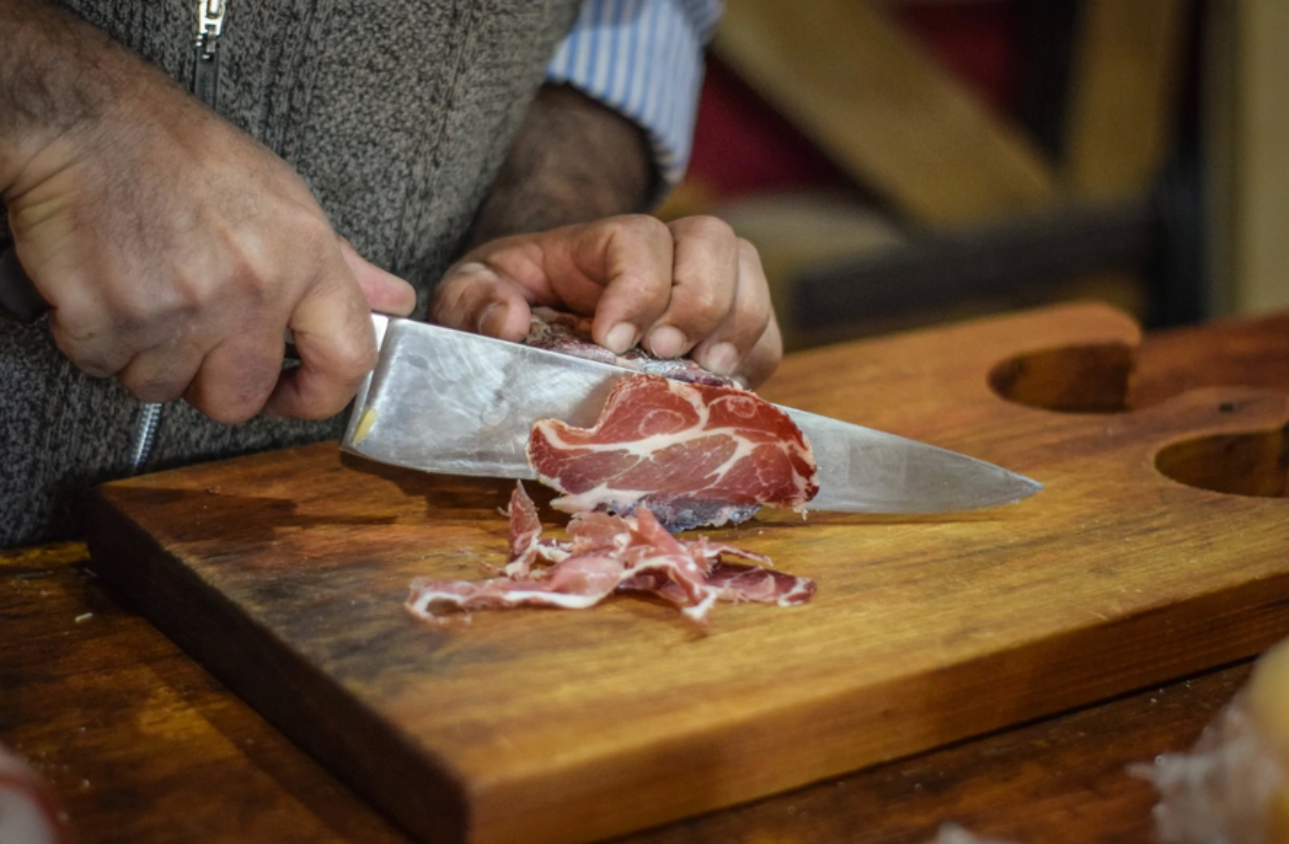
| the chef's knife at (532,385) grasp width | 43 millimeters. |
